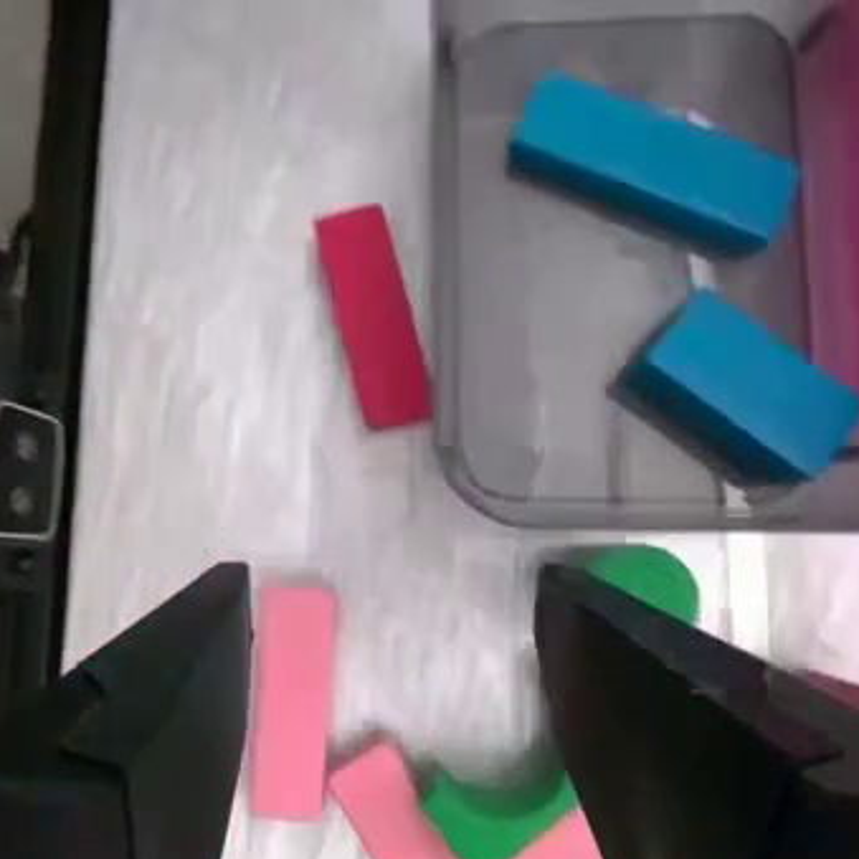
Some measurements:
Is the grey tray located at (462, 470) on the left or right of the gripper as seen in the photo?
Right.

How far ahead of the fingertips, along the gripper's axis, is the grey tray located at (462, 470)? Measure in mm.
165 millimeters.

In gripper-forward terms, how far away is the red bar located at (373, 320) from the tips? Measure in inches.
7 inches.

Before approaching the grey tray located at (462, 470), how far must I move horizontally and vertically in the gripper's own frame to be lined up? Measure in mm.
36 millimeters to the right, then 47 millimeters down.

